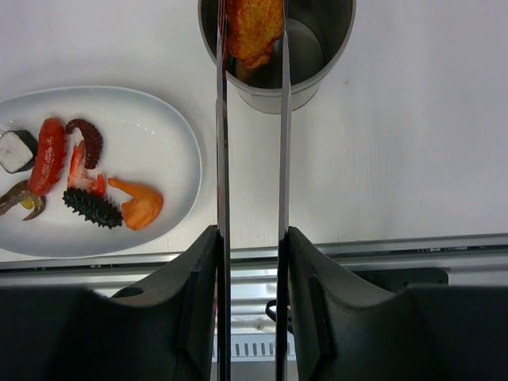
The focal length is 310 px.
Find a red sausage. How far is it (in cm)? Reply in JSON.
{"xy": [44, 176], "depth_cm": 36.0}
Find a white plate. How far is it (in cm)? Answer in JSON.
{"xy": [151, 144], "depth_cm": 36.8}
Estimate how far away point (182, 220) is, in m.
0.349
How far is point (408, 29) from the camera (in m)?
0.336
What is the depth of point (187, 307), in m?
0.076
